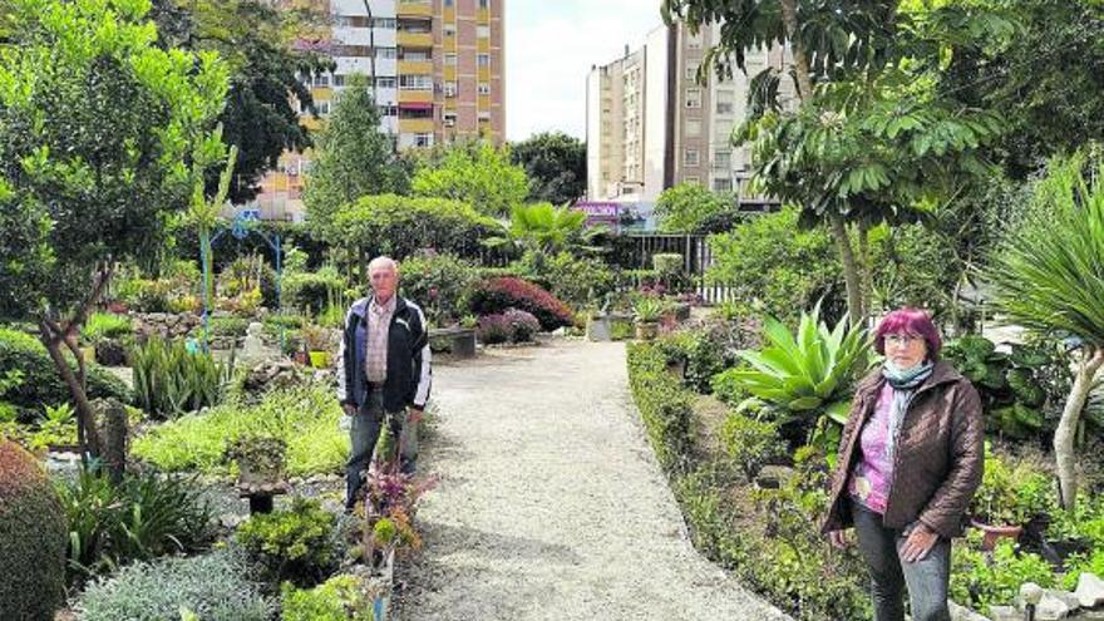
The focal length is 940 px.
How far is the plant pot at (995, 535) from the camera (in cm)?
530.5
